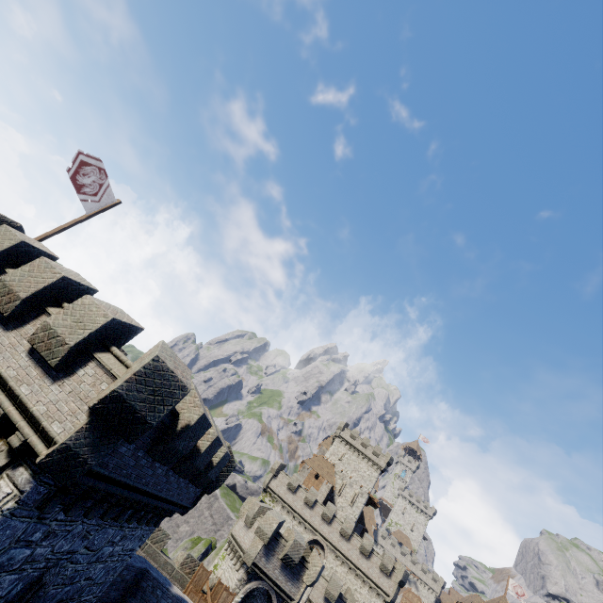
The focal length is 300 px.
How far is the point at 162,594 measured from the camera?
57.1 feet

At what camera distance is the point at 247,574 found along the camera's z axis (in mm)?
23312

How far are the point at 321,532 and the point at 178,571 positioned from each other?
25.6 m

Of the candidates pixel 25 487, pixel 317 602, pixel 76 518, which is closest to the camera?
pixel 25 487

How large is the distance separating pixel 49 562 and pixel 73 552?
34.5 inches

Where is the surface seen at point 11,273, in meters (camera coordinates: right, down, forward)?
(-8.75, -0.84, 9.11)

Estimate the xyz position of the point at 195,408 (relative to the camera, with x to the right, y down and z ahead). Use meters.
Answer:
(-3.37, 3.40, 9.59)

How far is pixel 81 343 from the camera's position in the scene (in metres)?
7.92

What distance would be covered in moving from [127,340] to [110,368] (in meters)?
1.51

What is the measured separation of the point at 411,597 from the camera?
6650 centimetres

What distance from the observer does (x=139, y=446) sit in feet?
27.5

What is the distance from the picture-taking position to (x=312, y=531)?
40.8 metres

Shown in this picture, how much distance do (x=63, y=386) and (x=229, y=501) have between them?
3318 inches

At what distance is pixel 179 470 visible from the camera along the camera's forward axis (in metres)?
10.7

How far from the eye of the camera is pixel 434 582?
3113 inches

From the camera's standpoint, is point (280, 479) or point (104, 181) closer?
point (104, 181)

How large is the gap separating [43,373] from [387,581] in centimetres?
4809

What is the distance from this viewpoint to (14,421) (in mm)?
7074

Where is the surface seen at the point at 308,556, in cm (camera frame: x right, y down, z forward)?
(64, 2318, 2742)

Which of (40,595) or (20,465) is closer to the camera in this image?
(20,465)

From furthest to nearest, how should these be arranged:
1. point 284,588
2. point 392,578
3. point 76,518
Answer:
point 392,578, point 284,588, point 76,518

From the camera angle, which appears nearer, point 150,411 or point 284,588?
point 150,411

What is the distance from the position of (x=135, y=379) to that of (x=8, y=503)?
3460 millimetres
